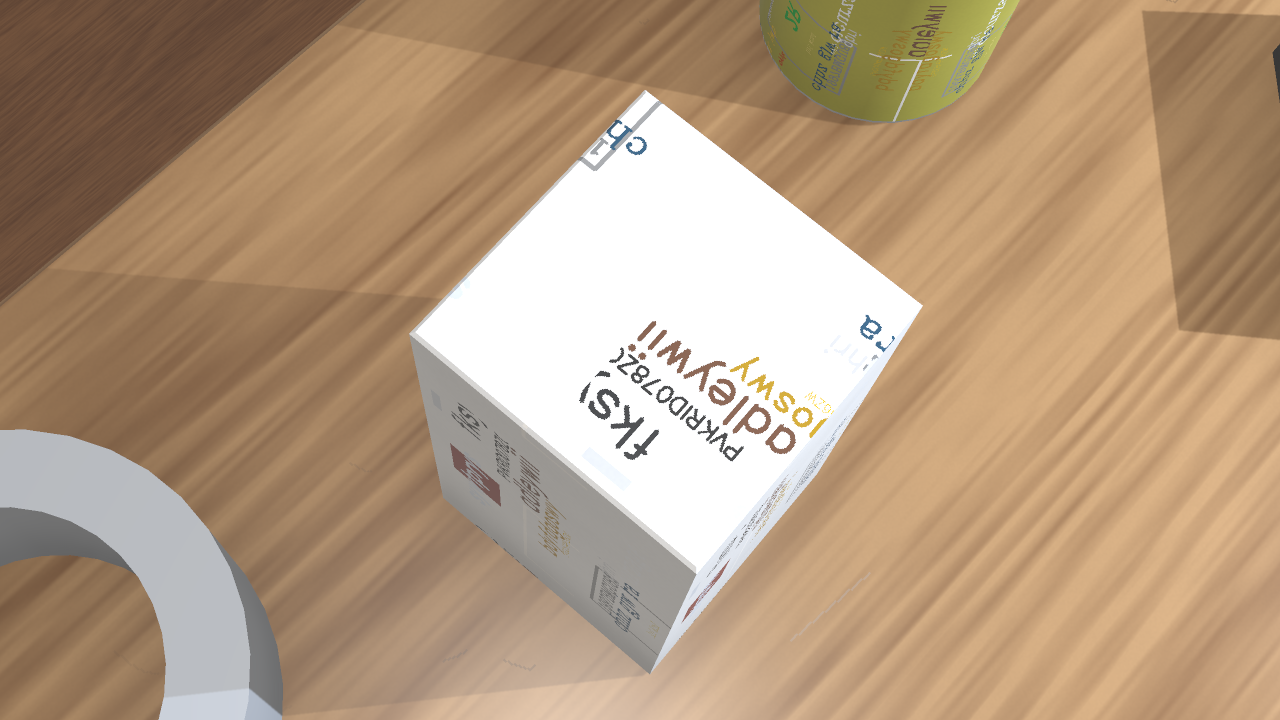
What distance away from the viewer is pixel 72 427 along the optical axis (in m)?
0.406

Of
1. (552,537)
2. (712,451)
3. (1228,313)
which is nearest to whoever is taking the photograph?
(712,451)

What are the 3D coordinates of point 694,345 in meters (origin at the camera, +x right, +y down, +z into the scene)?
(0.010, -0.003, 0.294)

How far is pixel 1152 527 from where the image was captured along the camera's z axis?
415 millimetres

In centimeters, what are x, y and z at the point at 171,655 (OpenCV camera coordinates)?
(-9.8, 6.2, 34.2)

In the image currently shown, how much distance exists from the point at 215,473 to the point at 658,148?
0.161m

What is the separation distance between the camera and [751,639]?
0.399 metres

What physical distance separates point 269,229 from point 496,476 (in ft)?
0.413

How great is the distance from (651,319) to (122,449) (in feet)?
0.567

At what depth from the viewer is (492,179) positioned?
0.435m

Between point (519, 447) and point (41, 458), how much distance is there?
120 mm

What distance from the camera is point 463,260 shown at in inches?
16.80

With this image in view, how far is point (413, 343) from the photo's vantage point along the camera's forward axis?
0.296m

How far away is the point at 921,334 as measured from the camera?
16.85 inches

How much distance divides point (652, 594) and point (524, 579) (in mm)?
86

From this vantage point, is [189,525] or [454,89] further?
[454,89]

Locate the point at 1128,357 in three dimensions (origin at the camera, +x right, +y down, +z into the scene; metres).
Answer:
(0.129, -0.001, 0.430)

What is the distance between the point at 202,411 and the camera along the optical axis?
40.9 cm

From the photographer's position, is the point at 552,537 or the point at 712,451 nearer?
the point at 712,451

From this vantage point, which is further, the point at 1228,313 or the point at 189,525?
the point at 1228,313

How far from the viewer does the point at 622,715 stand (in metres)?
0.391

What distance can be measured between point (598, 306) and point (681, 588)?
2.12 inches

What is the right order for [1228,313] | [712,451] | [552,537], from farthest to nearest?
1. [1228,313]
2. [552,537]
3. [712,451]
